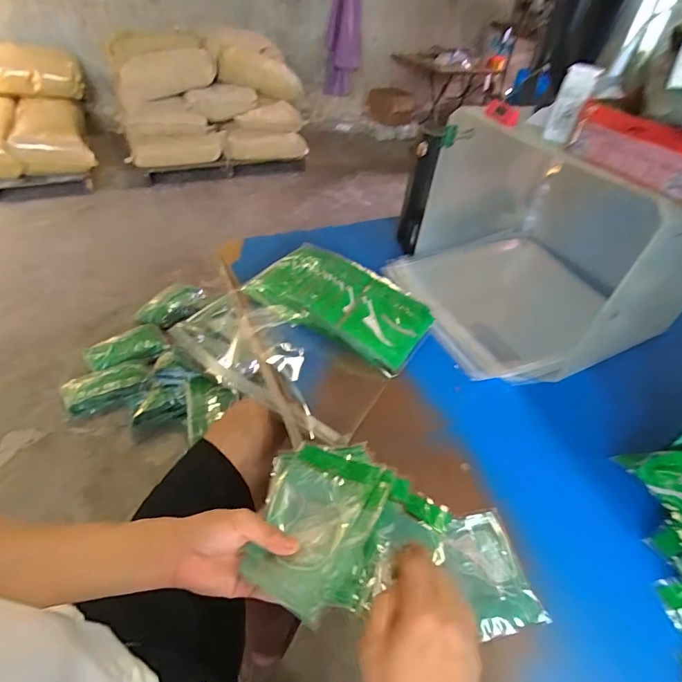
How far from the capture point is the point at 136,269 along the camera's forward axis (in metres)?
2.049

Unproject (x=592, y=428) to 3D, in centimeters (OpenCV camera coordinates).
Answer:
(33.2, 11.6, 54.7)

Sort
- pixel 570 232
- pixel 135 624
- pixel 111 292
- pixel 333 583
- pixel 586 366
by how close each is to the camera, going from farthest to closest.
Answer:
pixel 111 292, pixel 570 232, pixel 586 366, pixel 135 624, pixel 333 583

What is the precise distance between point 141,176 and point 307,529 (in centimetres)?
272.1

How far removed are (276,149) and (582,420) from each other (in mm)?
2446

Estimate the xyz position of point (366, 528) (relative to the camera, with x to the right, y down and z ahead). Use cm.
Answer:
(2.5, 17.8, 39.4)

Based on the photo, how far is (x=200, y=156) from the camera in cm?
251.7

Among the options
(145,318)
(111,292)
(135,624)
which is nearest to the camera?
(135,624)

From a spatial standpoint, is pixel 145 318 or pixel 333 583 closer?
pixel 333 583

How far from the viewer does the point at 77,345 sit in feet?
5.339

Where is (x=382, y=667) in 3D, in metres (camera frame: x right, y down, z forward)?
(0.030, 0.236, 0.300)

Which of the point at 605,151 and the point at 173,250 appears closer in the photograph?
the point at 605,151

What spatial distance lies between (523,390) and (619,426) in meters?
0.125

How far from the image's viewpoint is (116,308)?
5.736 feet

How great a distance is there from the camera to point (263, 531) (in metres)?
0.393

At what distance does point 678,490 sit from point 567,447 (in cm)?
11.8

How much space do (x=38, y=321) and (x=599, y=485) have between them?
199.2 cm

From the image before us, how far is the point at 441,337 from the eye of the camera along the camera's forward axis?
64.3 centimetres

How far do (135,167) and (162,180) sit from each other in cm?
16.0

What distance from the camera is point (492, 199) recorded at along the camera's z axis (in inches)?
35.73

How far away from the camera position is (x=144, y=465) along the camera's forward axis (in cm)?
127.8

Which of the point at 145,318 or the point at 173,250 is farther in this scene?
the point at 173,250

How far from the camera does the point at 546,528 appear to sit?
0.477m
